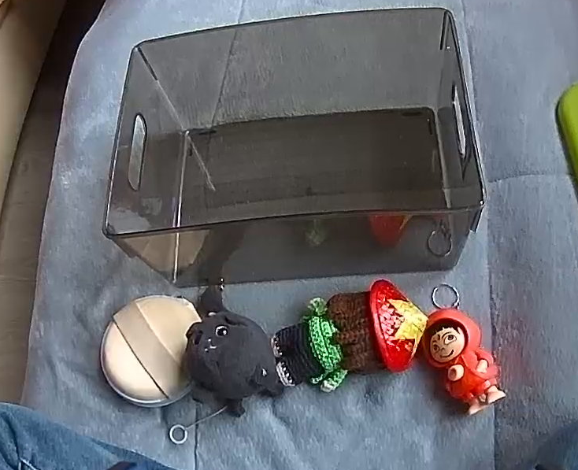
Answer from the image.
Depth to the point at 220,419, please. ~532 millimeters
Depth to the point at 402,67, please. ~584 millimeters
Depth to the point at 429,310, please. ~529 millimeters
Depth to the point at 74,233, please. ~641 millimeters
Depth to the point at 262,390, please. ~534 millimeters
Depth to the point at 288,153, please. ~632 millimeters
